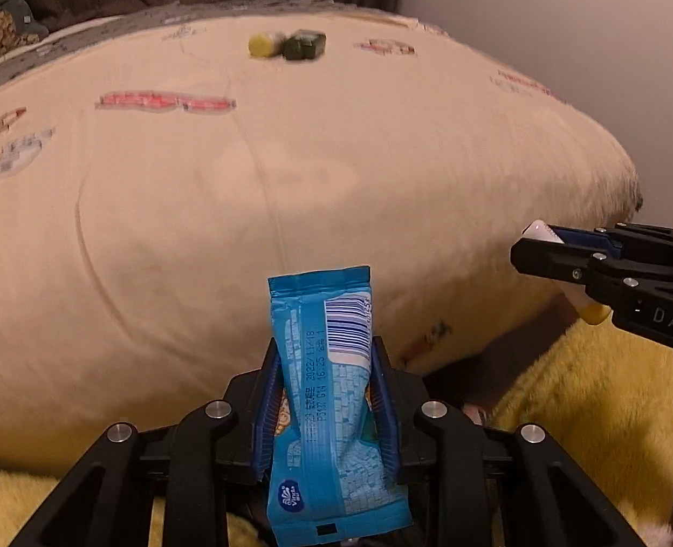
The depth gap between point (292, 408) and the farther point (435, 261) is 10.3 cm.
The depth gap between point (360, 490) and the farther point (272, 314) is 4.0 cm.
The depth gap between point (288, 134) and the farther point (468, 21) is 102.7 cm.
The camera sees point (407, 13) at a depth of 151.5 cm.
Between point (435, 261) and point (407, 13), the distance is 207.5 cm.
